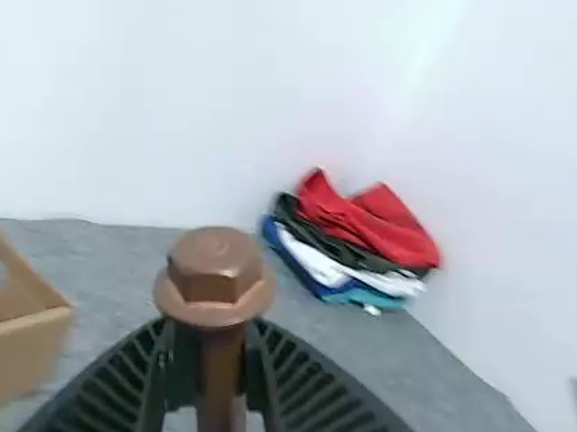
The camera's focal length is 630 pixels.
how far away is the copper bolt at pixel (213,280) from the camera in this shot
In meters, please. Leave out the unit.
0.107

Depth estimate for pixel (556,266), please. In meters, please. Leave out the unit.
0.693

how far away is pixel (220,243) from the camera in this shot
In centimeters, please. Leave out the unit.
11.4

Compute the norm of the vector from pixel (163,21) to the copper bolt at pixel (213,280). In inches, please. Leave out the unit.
19.5

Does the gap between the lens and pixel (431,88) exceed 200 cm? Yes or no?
no

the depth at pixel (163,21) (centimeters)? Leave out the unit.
55.7

